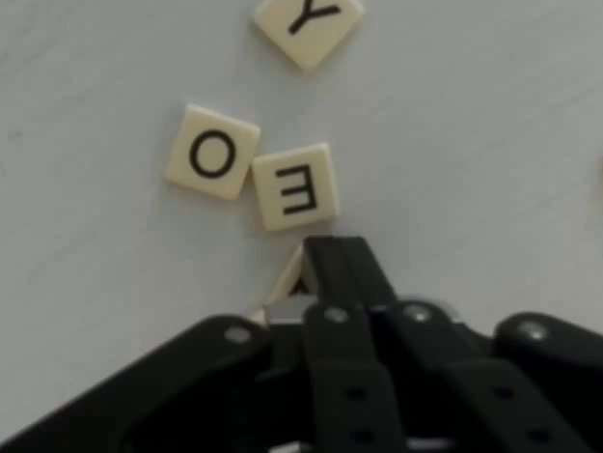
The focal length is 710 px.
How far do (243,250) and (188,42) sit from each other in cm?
5.2

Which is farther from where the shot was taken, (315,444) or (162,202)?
(162,202)

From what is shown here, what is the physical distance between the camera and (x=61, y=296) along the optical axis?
17.4 cm

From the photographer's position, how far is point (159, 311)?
178mm

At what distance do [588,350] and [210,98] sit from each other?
9.3 cm

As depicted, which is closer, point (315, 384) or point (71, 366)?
point (315, 384)

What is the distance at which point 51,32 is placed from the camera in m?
0.153

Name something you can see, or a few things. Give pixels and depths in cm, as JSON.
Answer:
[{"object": "flat white table", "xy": [54, 56], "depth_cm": 15.5}]

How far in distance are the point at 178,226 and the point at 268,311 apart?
31mm

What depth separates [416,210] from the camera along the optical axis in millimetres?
177

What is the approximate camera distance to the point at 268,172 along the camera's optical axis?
0.166 metres

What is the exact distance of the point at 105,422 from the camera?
0.317ft

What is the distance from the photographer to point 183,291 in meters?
0.177

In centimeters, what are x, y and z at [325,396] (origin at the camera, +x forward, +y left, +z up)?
(9.9, -0.3, -2.3)

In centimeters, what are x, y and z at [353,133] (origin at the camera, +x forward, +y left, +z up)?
(17.0, -1.2, 2.2)

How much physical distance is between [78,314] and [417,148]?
0.093 metres

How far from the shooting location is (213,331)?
12.0 centimetres

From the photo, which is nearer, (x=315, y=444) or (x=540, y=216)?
(x=315, y=444)
